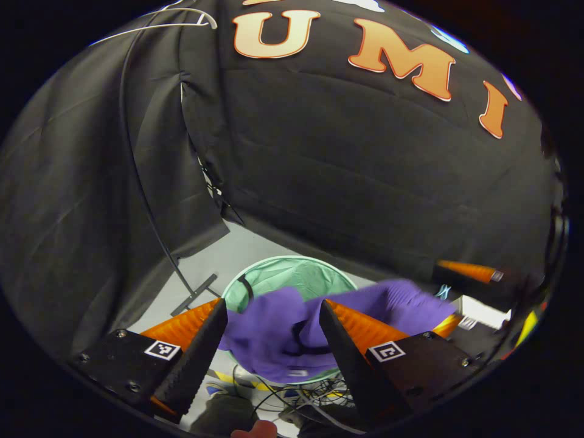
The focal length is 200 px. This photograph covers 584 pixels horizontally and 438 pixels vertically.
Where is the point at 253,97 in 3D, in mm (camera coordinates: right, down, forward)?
(-104, -408, 458)

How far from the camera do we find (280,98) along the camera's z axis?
433mm

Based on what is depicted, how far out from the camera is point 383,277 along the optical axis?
761 millimetres

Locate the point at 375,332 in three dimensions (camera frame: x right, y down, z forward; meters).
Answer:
(0.051, 0.076, 0.090)

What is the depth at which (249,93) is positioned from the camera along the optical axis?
45.2 centimetres

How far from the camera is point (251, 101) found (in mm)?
469

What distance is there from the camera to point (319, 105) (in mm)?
417

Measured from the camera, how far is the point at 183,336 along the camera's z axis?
77 millimetres

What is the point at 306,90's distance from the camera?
1.294 feet

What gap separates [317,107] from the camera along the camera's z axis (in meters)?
0.42

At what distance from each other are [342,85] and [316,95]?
7.6 cm

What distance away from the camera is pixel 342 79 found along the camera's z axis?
33.9cm

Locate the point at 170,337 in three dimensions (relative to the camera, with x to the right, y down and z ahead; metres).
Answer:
(-0.066, 0.075, 0.073)
